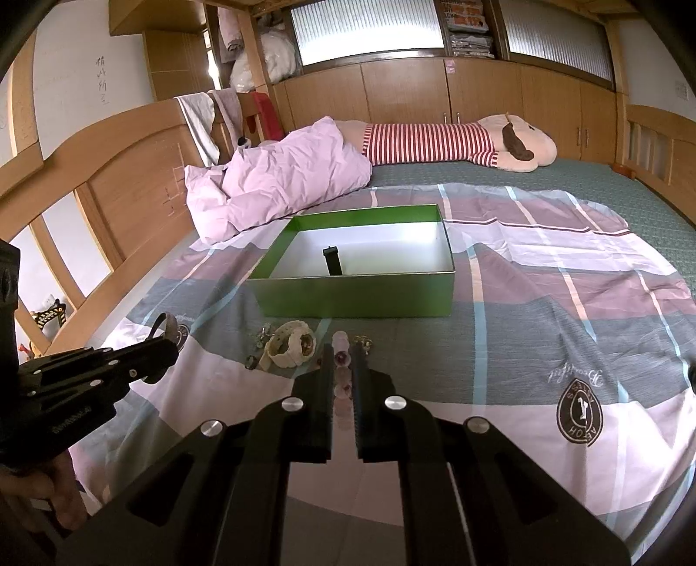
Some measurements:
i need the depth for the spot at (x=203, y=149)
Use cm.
Somewhere near 70.9 centimetres.

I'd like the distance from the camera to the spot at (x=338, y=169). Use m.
The depth is 0.703 metres.

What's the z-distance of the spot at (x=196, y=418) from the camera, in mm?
263 millimetres or so.

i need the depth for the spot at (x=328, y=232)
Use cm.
The depth is 51.2 centimetres.

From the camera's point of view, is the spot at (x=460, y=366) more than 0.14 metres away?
Yes.

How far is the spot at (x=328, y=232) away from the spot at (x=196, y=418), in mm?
Just about 394 millimetres.

